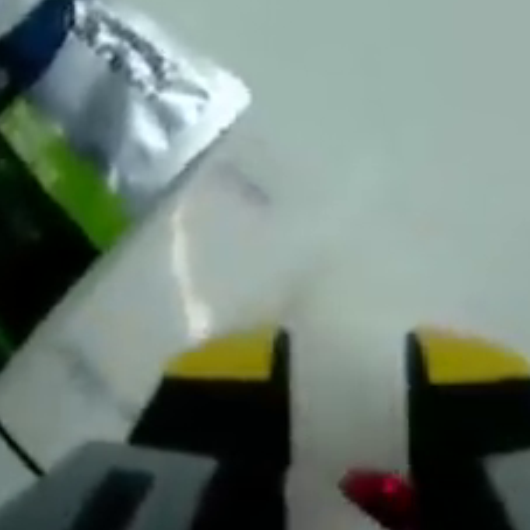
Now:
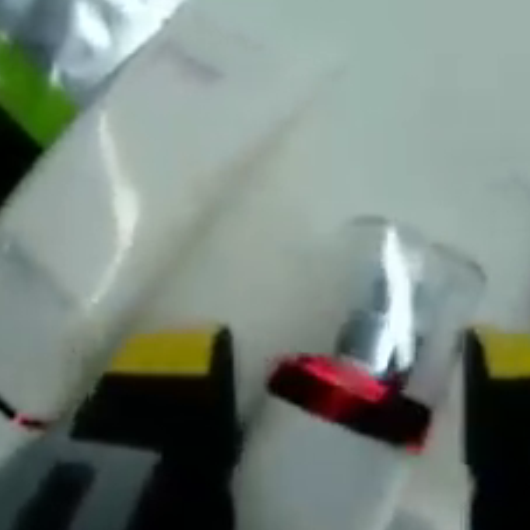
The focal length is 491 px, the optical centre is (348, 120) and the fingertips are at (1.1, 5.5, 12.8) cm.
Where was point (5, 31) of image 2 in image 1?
[60, 125]
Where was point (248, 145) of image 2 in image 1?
[302, 268]
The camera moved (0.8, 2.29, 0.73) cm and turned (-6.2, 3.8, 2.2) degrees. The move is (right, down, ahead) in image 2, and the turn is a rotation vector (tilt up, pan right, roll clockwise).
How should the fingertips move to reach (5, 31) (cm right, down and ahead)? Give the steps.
In image 1: (60, 125)
Lens distortion: too large to triangulate
Depth by eye: about 15.0 cm
Right of the camera: about -12.9 cm
Down from the camera: about -3.4 cm
From the fingertips = (right, down, depth) - fingertips = (-12.9, -3.4, 15.0) - (1.1, 5.5, 12.8) = (-14.0, -8.9, 2.2) cm
Between the fingers? no
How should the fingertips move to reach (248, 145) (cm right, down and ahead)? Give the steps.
In image 1: (302, 268)
Lens distortion: small
Without the rotation = (302, 268) rotated by (6.2, -3.8, -2.2) degrees = (275, 215)
Parallax in y = 215 - 145 = 70 px
Pixels from centre = 215 - 120 = 95 px
Depth = (focal length * move down - pixels from centre * move ahead) / parallax = (491 * 2.29 - 95 * 0.73) / 70 = (1124.39 - 69.35) / 70 = 1055.04 / 70 = 15.1 cm
Right of the camera = (x - centre x) * depth / focal length = (248 - 348) * 15.1 / 491 = -3.1 cm
Down from the camera = (y - centre y) * depth / focal length = (145 - 120) * 15.1 / 491 = 0.8 cm
From the fingertips = (right, down, depth) - fingertips = (-3.1, 0.8, 15.1) - (1.1, 5.5, 12.8) = (-4.2, -4.7, 2.3) cm
Between the fingers? no
